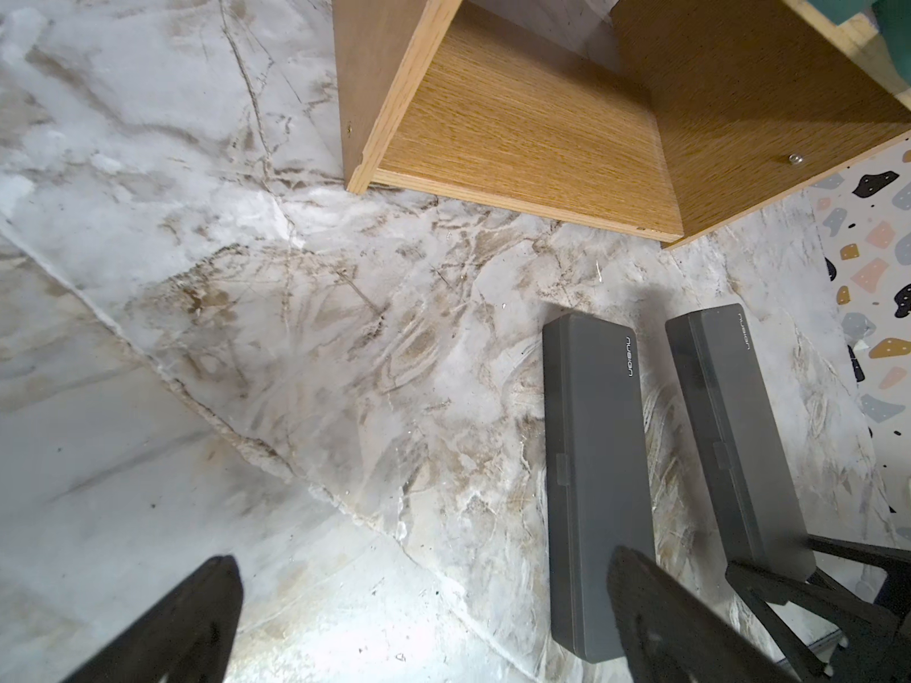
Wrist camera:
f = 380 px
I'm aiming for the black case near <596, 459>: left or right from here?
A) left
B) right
B
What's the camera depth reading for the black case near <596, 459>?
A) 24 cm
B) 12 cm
A
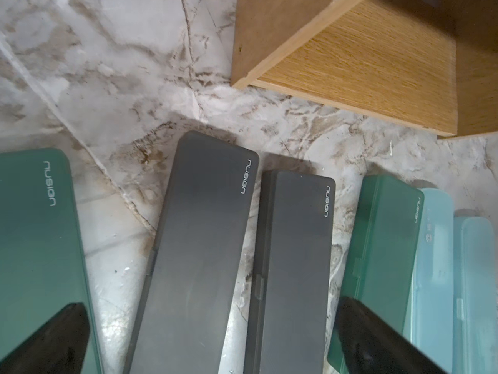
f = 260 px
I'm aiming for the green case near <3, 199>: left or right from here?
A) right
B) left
B
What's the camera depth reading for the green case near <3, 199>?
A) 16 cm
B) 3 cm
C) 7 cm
A
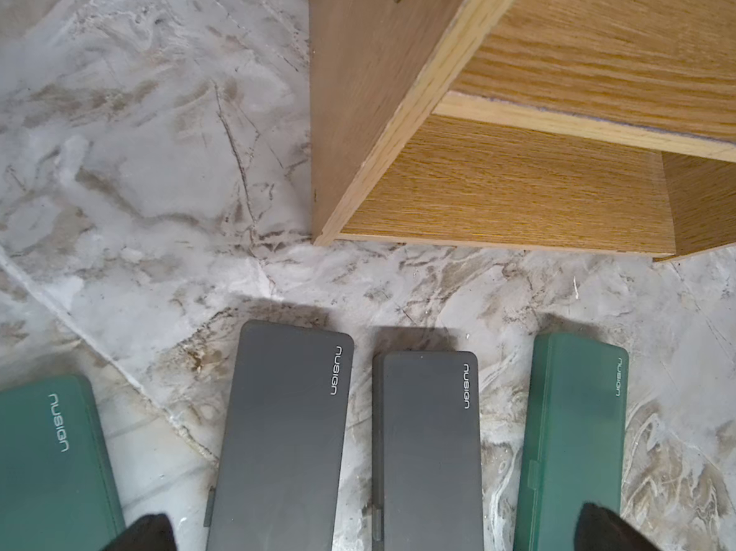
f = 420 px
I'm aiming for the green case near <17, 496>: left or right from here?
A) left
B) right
A
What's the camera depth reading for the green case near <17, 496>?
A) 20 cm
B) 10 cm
A
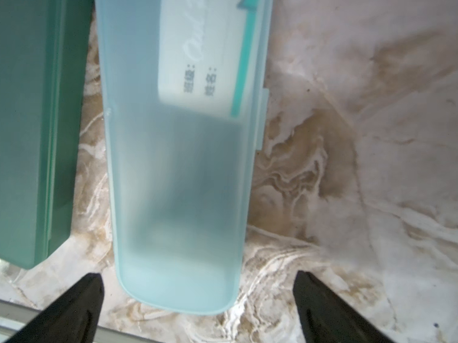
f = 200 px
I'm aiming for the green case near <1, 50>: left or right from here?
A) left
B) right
A
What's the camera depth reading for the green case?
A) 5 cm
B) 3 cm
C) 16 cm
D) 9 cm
D
